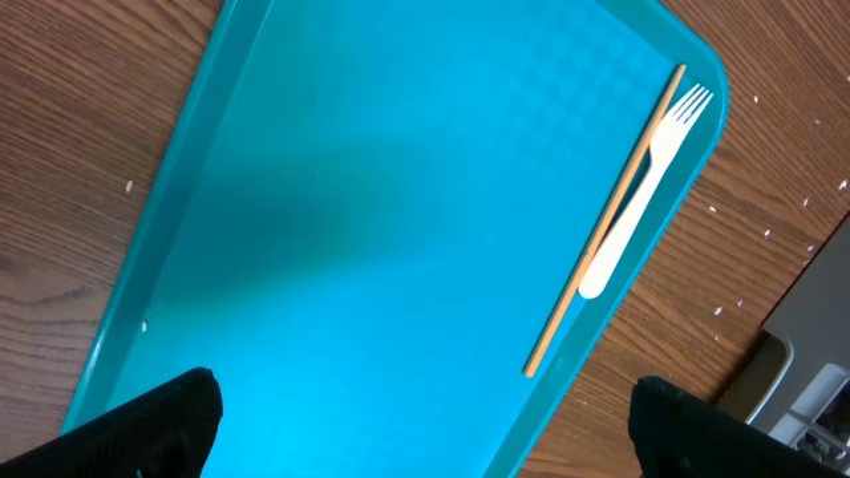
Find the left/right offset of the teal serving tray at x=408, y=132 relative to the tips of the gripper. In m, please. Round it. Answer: That's 0.01m left.
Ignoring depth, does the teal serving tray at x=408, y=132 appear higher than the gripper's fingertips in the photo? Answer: Yes.
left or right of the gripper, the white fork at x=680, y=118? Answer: Right, judging by the image.
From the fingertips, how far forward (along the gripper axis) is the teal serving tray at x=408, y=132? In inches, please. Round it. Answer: The teal serving tray at x=408, y=132 is 7in ahead.
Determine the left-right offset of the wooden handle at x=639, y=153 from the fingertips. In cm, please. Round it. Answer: 14cm right, approximately.
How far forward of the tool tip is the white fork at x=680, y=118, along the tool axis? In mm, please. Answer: Still 226mm.
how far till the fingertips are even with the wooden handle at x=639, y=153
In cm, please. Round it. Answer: It's 22cm.
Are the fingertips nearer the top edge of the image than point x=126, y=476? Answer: Yes.
